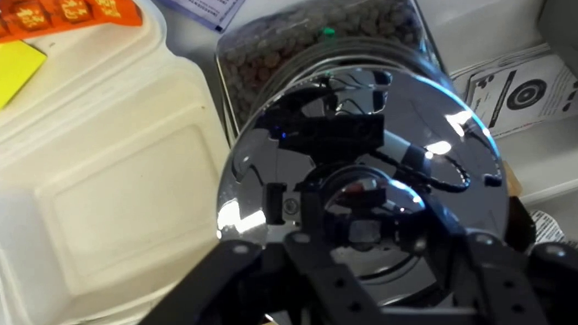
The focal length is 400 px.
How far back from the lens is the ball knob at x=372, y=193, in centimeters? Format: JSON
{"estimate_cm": 17}
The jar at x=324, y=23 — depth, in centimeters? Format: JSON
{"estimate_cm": 24}
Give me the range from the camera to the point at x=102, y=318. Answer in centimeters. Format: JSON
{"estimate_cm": 31}
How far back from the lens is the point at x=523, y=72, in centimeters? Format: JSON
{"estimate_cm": 43}
